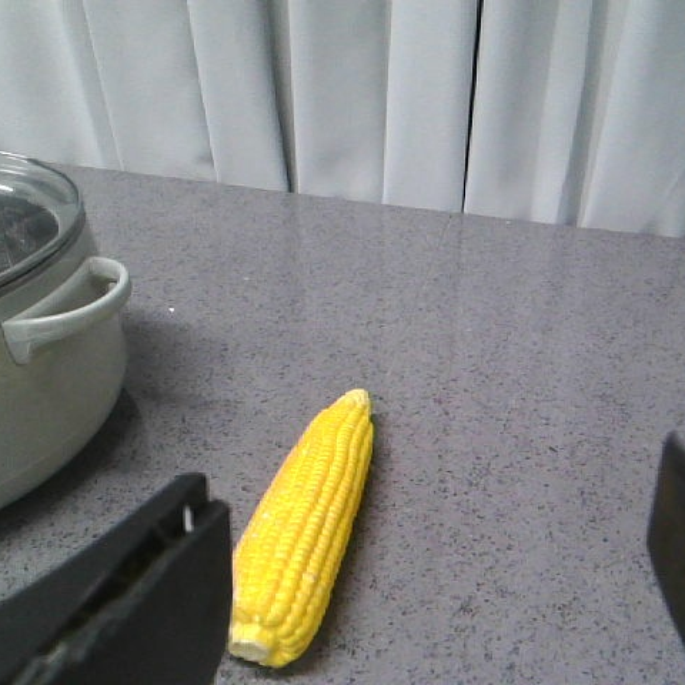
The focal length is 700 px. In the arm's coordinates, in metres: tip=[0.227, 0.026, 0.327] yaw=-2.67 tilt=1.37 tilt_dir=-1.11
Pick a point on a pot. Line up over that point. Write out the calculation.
Pot: pixel (47, 346)
Going straight down, the gripper lands: below the image
Gap right in the image ≈ -0.192 m
Gap up in the image ≈ 0.218 m
Image right, in the arm's axes = (cos(yaw), sin(yaw)) = (cos(-2.67), sin(-2.67)) = (-0.891, -0.454)
Image up, in the arm's axes = (-sin(yaw), cos(yaw)) = (0.454, -0.891)
Move = gap right × image right + gap up × image up = -0.192 × (-0.891, -0.454) + 0.218 × (0.454, -0.891) = (0.270, -0.107) m
New position = tip + move = (0.227, 0.026) + (0.270, -0.107) = (0.497, -0.081) m
Length of the move = √(0.270² + (-0.107)²) = 0.290 m
Lined up to begin with (within 0.02 m)? 0.290 ≥ 0.02, so no
